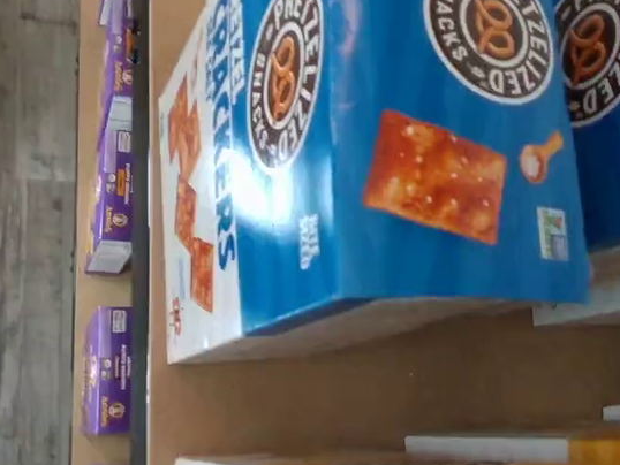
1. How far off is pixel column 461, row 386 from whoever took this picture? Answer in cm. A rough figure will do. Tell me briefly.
Seen from the camera, pixel column 461, row 386 lies at a depth of 40 cm.
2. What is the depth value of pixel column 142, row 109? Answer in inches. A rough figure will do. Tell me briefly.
Looking through the camera, pixel column 142, row 109 is about 16 in away.
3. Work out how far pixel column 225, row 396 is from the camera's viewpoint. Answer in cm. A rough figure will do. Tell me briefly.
In camera coordinates, pixel column 225, row 396 has a depth of 34 cm.
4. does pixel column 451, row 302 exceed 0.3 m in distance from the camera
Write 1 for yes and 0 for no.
0
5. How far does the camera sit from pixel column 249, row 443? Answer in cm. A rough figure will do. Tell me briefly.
Pixel column 249, row 443 is at a depth of 34 cm.
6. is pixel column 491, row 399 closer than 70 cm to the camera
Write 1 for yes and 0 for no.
1
